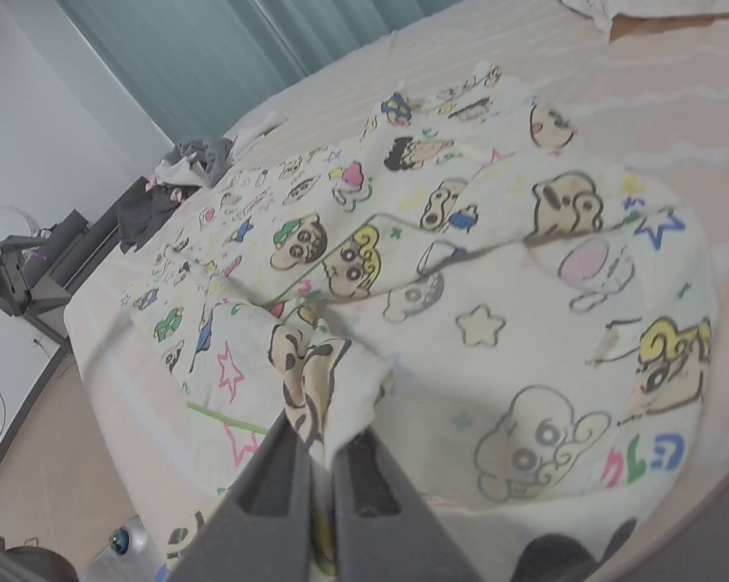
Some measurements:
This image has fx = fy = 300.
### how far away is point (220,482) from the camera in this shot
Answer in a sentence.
From the viewpoint of this photo, point (220,482) is 5.9 inches away.

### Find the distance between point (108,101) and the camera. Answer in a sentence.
The camera is separated from point (108,101) by 64.3 inches.

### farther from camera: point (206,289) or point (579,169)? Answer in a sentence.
Of point (206,289) and point (579,169), the one with the larger depth is point (206,289).

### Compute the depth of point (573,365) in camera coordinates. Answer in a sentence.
The scene depth at point (573,365) is 4.3 inches.

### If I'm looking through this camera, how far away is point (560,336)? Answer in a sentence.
The distance between the lens and point (560,336) is 4.7 inches.

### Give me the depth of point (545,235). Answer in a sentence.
Point (545,235) appears at a camera distance of 5.6 inches.

